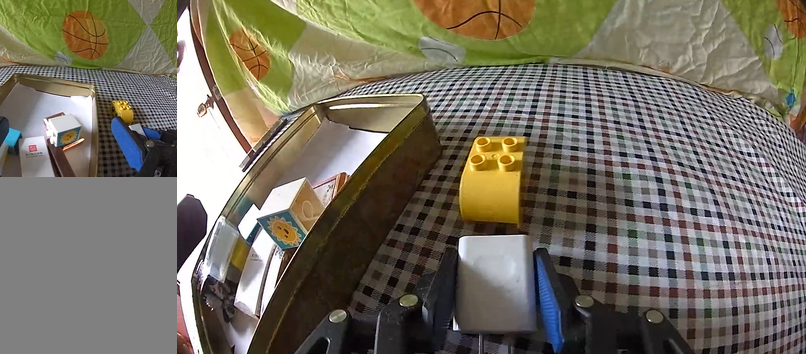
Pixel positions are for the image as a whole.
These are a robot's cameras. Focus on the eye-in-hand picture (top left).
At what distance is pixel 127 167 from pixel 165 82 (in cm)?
45.8

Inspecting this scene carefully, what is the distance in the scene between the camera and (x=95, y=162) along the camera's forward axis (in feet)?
0.458

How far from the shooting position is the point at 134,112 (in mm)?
306

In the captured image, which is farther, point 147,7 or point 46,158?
point 147,7

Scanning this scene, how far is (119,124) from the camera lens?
0.338ft

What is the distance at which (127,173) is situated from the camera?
0.167 m

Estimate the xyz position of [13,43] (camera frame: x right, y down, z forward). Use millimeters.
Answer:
(-243, -151, 333)

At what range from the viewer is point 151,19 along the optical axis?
37.6cm

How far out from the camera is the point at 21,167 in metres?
0.117

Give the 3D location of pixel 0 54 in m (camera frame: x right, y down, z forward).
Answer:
(-0.299, -0.120, 0.337)

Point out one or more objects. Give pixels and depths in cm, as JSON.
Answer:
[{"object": "yellow toy brick", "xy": [123, 110], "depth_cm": 24.7}, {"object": "long brown bar", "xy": [65, 168], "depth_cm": 13.4}, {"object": "gold tin", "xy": [94, 106], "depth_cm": 23.4}, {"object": "turquoise block", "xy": [13, 139], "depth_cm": 14.1}, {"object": "red stamp", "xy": [32, 148], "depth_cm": 14.5}]

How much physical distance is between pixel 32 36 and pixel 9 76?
149mm

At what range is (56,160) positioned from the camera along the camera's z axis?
5.54 inches

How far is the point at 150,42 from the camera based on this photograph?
1.409ft

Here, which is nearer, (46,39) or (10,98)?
(10,98)

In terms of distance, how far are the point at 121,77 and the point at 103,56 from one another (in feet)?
0.360

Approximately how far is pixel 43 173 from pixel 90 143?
9.8 cm

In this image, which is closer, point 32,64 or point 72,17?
point 72,17
